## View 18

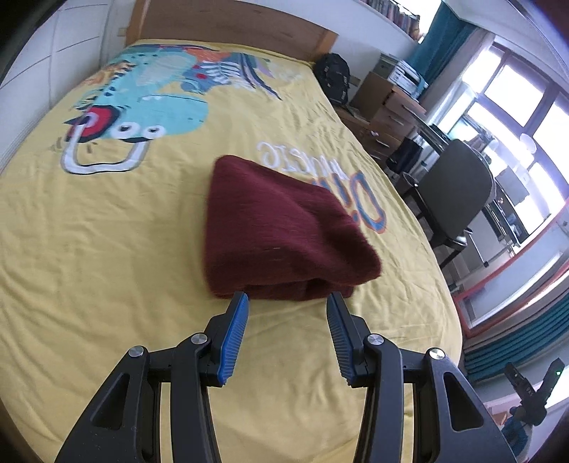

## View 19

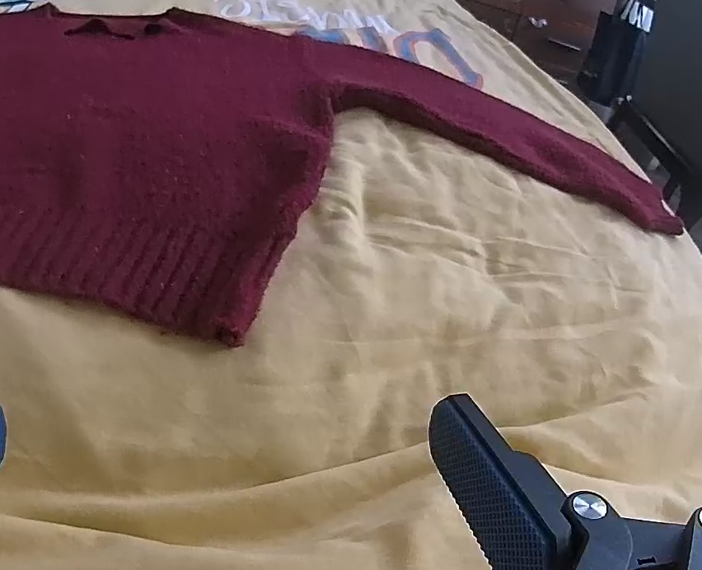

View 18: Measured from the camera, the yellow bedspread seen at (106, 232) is 0.256 m away.
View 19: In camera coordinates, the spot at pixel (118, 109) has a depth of 0.378 m.
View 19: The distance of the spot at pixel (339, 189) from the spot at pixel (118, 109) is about 0.199 m.
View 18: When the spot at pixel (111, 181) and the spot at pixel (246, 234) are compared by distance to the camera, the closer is the spot at pixel (246, 234).
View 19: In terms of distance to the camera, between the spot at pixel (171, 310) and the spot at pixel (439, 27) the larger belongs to the spot at pixel (439, 27).
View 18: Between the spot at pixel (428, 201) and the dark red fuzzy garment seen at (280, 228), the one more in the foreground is the dark red fuzzy garment seen at (280, 228).
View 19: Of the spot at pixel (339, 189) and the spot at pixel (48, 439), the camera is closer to the spot at pixel (48, 439).
